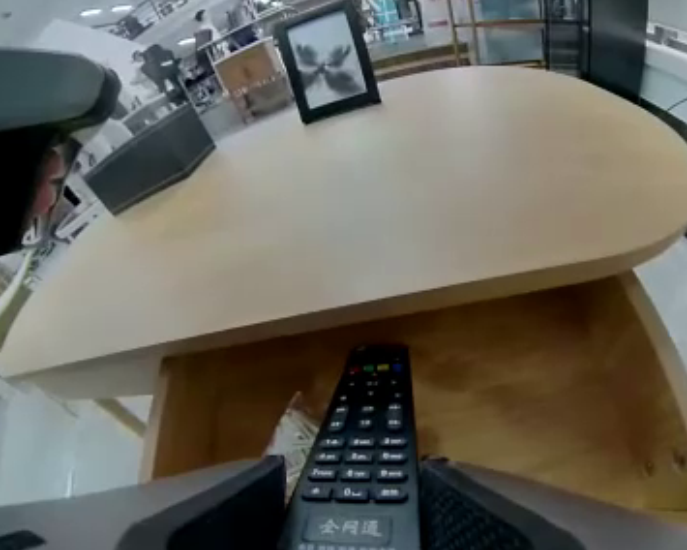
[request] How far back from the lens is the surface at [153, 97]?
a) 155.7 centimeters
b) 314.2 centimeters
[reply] b
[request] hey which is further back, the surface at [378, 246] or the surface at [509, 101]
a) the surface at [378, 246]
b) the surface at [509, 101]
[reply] b
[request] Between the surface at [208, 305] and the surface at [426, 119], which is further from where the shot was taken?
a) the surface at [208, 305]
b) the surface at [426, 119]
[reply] b
